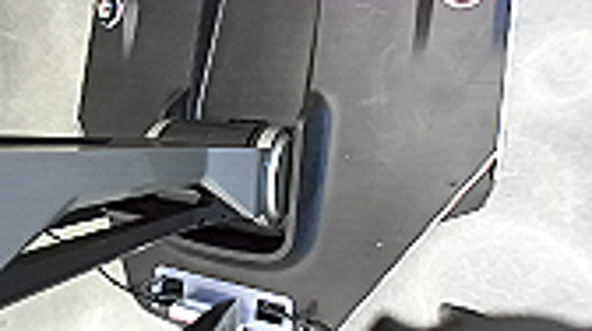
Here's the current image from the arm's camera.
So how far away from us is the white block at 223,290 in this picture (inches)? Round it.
17 in.
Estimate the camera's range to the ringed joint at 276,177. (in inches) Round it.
14 in.
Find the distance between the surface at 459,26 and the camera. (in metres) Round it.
0.37 m.
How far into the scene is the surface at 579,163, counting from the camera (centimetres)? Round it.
55 cm.
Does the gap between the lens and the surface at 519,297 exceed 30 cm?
Yep.
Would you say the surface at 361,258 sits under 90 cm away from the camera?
Yep.
